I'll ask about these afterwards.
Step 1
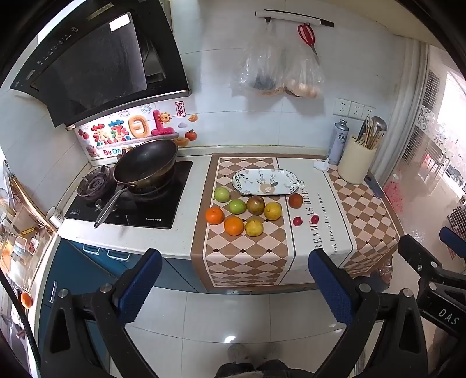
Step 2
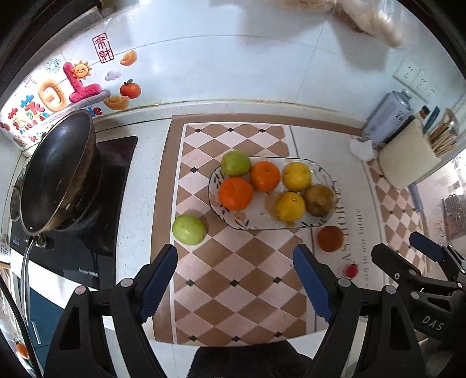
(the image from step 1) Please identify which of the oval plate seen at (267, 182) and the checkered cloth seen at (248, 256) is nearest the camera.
The checkered cloth
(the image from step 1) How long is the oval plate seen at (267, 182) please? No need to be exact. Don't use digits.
Twenty-eight centimetres
